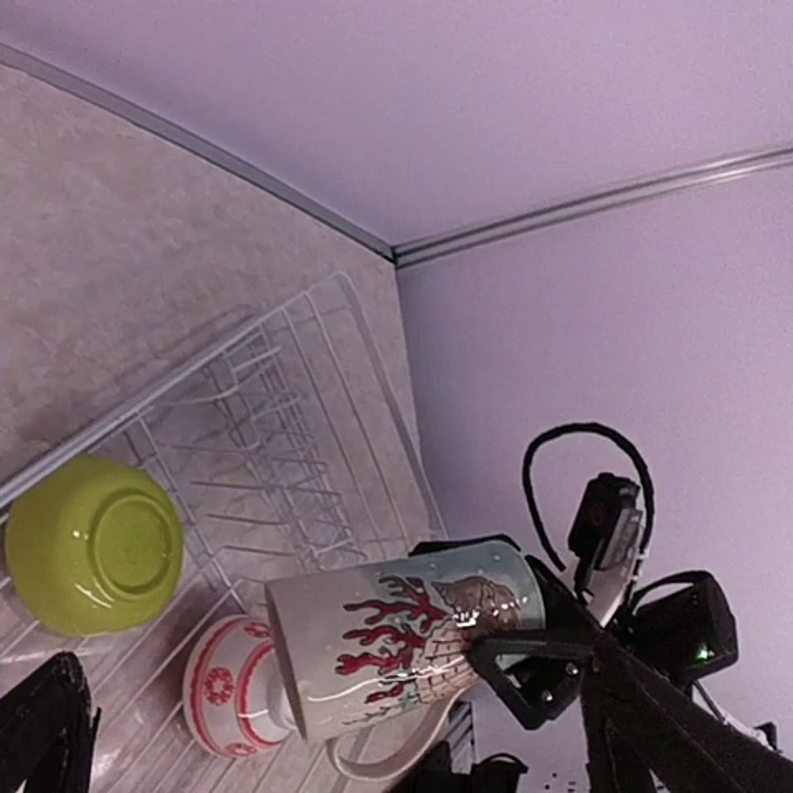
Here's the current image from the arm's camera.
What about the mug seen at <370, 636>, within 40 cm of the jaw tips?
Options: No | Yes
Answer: Yes
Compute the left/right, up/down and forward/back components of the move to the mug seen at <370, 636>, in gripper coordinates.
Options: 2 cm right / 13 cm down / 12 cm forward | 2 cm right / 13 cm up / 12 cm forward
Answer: 2 cm right / 13 cm down / 12 cm forward
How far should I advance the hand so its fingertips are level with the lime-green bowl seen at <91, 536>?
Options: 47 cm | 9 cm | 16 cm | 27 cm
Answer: 16 cm
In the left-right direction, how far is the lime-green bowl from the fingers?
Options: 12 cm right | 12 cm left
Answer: 12 cm left
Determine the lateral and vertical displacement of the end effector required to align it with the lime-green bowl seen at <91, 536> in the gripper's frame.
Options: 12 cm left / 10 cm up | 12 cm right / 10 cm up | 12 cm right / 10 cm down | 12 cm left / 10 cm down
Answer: 12 cm left / 10 cm down
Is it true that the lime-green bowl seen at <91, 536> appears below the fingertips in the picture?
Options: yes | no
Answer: no
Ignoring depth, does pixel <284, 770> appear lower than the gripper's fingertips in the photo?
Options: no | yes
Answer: yes
